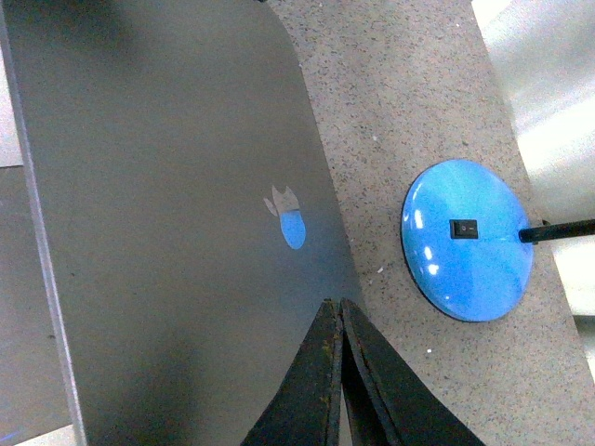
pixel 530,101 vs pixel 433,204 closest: pixel 433,204
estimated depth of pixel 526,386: 31.5 centimetres
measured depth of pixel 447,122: 34.3 centimetres
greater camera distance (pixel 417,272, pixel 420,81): pixel 420,81
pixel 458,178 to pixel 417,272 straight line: 9.0 centimetres
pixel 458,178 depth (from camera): 30.7 centimetres
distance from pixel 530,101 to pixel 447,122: 12.3 centimetres
